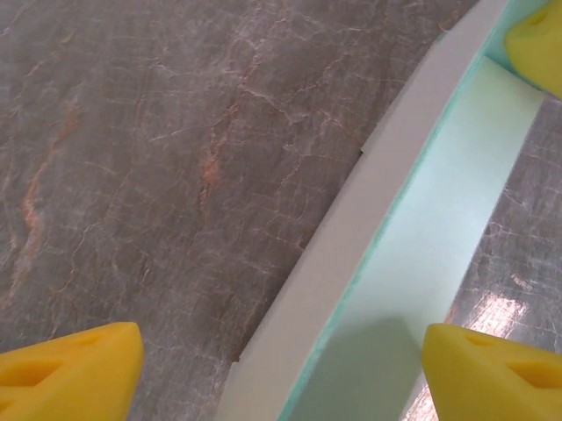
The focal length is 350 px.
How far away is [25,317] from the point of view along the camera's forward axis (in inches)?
7.82

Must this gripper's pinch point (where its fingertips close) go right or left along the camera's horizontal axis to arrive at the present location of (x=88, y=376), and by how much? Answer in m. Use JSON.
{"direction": "left", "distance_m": 0.040}

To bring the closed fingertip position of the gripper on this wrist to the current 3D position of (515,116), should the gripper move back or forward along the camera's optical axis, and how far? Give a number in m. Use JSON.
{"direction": "forward", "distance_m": 0.022}

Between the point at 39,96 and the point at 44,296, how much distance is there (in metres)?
0.131

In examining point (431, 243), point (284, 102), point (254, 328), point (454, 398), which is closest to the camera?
point (454, 398)

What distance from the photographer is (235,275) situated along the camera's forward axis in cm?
20.5

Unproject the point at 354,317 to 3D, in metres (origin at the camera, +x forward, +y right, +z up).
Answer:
(0.098, 0.022, -0.030)

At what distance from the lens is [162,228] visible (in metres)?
0.211

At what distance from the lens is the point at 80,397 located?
6.8 cm

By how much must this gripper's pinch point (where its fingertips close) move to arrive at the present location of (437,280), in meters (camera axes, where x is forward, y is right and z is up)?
(0.011, 0.048, 0.014)

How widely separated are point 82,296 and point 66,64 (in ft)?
0.517

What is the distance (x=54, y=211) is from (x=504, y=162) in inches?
9.26

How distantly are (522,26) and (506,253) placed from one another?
0.148 metres

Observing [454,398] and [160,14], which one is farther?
[160,14]

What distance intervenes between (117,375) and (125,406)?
0.012 m

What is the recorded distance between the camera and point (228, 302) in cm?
20.2

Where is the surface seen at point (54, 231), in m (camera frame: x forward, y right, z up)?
(0.210, -0.136, -0.013)

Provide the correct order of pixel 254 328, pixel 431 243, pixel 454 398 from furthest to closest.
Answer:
pixel 254 328 → pixel 431 243 → pixel 454 398

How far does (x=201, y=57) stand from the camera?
0.237 m

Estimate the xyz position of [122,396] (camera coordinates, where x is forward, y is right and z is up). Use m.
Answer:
(0.085, -0.038, -0.046)

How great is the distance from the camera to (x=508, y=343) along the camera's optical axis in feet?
0.254

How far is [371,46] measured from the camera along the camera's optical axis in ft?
0.788

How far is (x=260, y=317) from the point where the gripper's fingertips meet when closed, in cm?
11.1

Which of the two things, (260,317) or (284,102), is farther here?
(284,102)

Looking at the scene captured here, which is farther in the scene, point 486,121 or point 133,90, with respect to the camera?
point 133,90

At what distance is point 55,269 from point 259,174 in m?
0.135

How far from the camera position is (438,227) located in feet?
0.349
